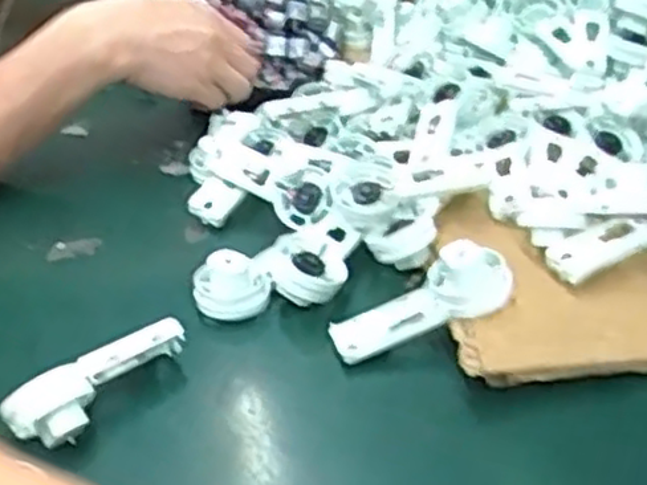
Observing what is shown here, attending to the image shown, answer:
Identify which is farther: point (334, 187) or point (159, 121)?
point (159, 121)

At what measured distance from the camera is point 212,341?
0.466 m

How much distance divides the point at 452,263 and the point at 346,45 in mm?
423

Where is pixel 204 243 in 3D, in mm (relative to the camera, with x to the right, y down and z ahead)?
(-76, 0, 562)

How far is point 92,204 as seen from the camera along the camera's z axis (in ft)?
2.054

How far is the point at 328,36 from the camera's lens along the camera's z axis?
80.7cm

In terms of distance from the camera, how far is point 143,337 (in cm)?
43.1

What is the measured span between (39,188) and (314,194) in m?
0.222

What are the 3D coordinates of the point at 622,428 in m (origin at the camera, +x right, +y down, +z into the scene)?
(0.135, 0.084, 0.401)

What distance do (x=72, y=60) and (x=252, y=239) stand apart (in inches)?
7.41

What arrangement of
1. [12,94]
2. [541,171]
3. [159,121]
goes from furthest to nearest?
[159,121] > [12,94] > [541,171]

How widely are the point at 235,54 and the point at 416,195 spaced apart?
25.1 centimetres

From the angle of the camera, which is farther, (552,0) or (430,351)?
(552,0)

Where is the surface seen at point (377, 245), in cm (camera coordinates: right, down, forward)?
(3.0, 0.2, 50.0)

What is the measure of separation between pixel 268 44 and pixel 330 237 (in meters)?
0.317

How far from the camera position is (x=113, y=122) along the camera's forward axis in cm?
77.0

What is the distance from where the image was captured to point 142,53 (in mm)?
621

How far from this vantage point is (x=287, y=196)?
0.561 m

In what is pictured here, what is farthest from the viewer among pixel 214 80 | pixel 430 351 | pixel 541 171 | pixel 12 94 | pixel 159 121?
pixel 159 121

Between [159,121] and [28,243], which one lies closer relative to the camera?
[28,243]

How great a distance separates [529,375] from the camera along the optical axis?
1.331ft

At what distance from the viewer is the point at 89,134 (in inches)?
28.96

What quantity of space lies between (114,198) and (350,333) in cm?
26.0
